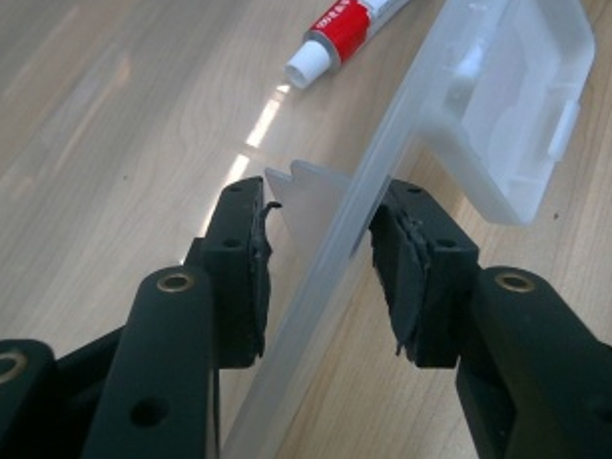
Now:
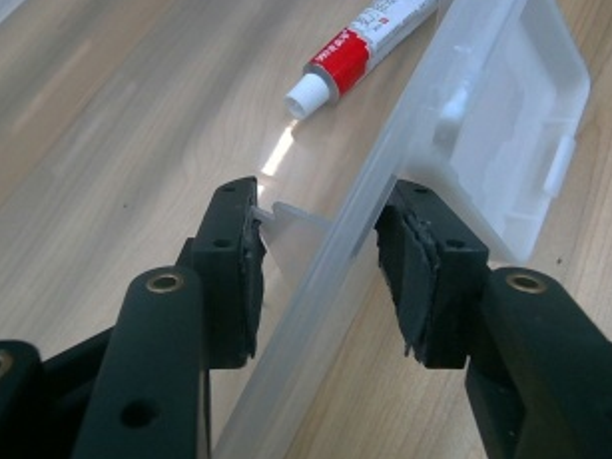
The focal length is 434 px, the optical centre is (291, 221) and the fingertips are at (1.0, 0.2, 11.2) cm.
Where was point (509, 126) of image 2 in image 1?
[515, 89]
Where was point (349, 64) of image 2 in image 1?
[350, 31]
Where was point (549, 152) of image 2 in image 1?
[553, 117]
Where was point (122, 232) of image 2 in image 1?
[123, 203]
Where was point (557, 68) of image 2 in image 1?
[562, 35]
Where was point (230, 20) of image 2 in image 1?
out of view
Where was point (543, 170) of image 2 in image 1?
[547, 135]
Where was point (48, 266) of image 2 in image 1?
[50, 240]
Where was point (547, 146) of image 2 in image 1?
[551, 111]
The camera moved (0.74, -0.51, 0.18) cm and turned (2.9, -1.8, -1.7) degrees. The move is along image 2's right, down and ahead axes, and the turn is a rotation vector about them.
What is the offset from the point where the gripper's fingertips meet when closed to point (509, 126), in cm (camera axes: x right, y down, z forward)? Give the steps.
In image 1: (515, 89)
Lens distortion: small
With the camera's turn undone = (515, 89) rotated by (-2.9, 1.8, 1.7) degrees = (533, 118)
Disparity in x = 533 - 509 = 24 px
Pixels from centre = 533 - 291 = 242 px
Depth = (focal length * move right - pixels from centre * move ahead) / disparity = (434 * 0.74 - 242 * 0.18) / 24 = (321.16 - 43.56) / 24 = 277.6 / 24 = 11.6 cm
Right of the camera = (x - centre x) * depth / focal length = (509 - 291) * 11.6 / 434 = 5.8 cm
Down from the camera = (y - centre y) * depth / focal length = (126 - 221) * 11.6 / 434 = -2.5 cm
From the fingertips = (right, down, depth) - fingertips = (5.8, -2.5, 11.6) - (1.0, 0.2, 11.2) = (4.8, -2.7, 0.4) cm
Between the fingers? no
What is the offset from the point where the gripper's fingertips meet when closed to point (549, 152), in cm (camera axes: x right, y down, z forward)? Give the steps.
In image 1: (553, 117)
Lens distortion: small
With the camera's turn undone = (553, 117) rotated by (-2.9, 1.8, 1.7) degrees = (572, 146)
Disparity in x = 572 - 549 = 23 px
Pixels from centre = 572 - 291 = 281 px
Depth = (focal length * move right - pixels from centre * move ahead) / disparity = (434 * 0.74 - 281 * 0.18) / 23 = (321.16 - 50.58) / 23 = 270.58 / 23 = 11.8 cm
Right of the camera = (x - centre x) * depth / focal length = (549 - 291) * 11.8 / 434 = 7.0 cm
Down from the camera = (y - centre y) * depth / focal length = (152 - 221) * 11.8 / 434 = -1.9 cm
From the fingertips = (right, down, depth) - fingertips = (7.0, -1.9, 11.8) - (1.0, 0.2, 11.2) = (6.0, -2.1, 0.6) cm
Between the fingers? no
